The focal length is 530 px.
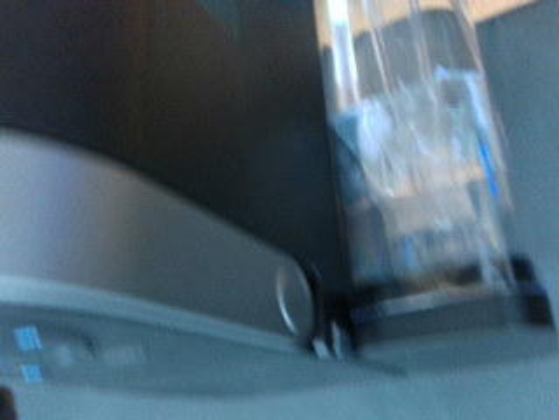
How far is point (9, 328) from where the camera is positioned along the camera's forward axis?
0.389ft

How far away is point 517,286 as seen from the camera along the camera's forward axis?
19.6cm

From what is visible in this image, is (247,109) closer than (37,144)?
No

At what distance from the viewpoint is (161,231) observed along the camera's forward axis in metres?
0.129

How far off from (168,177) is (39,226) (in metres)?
0.039

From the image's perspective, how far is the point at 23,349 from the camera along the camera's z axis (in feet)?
0.459

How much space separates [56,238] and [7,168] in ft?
0.053

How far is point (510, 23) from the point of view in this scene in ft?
1.519

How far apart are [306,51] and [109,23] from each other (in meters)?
0.144

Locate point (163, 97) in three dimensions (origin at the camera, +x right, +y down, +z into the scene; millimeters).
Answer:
(-33, -30, 144)

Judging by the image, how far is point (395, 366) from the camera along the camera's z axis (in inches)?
10.04

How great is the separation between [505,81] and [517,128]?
0.046 metres

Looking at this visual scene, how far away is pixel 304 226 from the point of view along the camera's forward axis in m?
0.206

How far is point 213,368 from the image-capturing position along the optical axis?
0.206m

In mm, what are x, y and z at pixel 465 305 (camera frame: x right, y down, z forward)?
(65, 35, 197)

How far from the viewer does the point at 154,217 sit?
0.128m

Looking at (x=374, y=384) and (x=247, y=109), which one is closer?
(x=247, y=109)

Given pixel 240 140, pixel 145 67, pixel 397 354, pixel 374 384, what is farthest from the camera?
pixel 374 384

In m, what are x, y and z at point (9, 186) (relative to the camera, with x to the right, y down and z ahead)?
(-0.053, -0.004, 0.103)

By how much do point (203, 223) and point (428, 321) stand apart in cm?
10.2

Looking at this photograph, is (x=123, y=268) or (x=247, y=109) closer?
(x=123, y=268)

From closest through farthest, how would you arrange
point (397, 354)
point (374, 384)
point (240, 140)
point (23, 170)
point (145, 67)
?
point (23, 170) < point (145, 67) < point (240, 140) < point (397, 354) < point (374, 384)

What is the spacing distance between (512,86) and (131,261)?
0.409 meters
